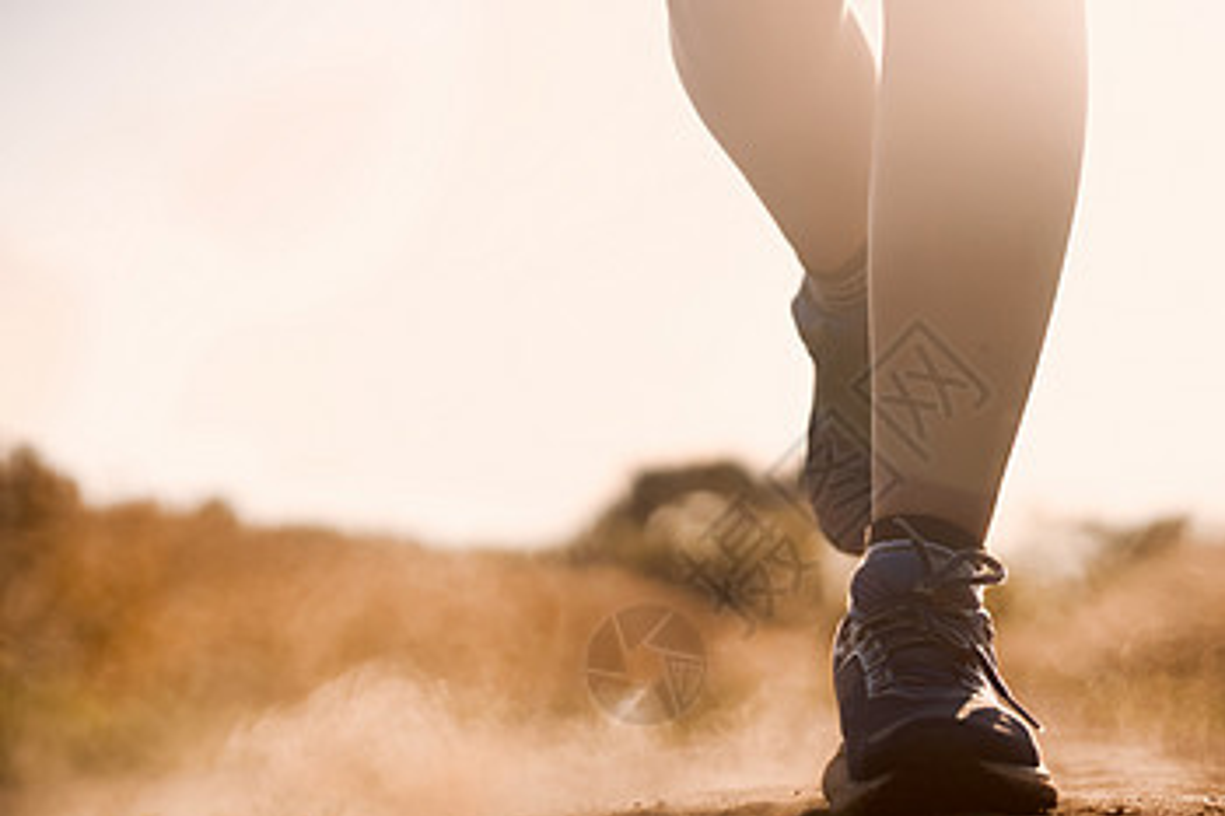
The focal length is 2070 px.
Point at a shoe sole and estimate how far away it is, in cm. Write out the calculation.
Position in the image: (939, 789)
Edges: (824, 789), (1055, 789)
Size in the image = 1055 - 824 = 231 px
Physical size ≈ 10.2 cm
Distance from the camera = focal length × physical size / size in the image = 2070 × 10.2 / 231 = 91.4 cm
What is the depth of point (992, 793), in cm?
91.2
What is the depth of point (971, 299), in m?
0.955
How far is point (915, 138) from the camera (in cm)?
96.1
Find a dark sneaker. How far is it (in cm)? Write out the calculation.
Position in the image: (929, 691)
Edges: (901, 541), (950, 810)
Size in the image = √((950 - 901)² + (810 - 541)²) = 273 px
Physical size ≈ 12.6 cm
Distance from the camera = focal length × physical size / size in the image = 2070 × 12.6 / 273 = 95.5 cm
